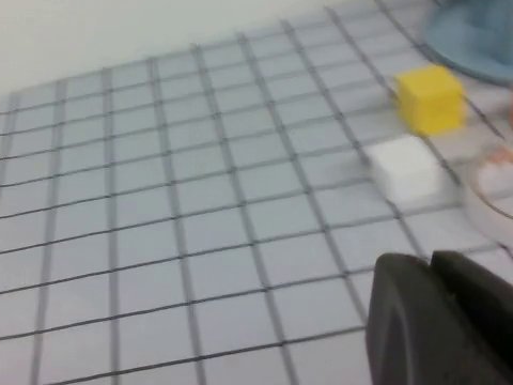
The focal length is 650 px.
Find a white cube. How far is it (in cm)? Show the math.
Pixel: (407, 173)
Opposite edges: (373, 179), (437, 160)
Span in the image = √((437 − 373)² + (179 − 160)²) = 67 px
Actual span ≈ 4.3 cm
Depth = focal length × actual span ÷ span in the image = 650 × 4.3 ÷ 67 = 41.7 cm
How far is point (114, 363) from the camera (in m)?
0.373
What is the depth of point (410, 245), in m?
0.406
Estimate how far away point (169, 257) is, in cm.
43.5
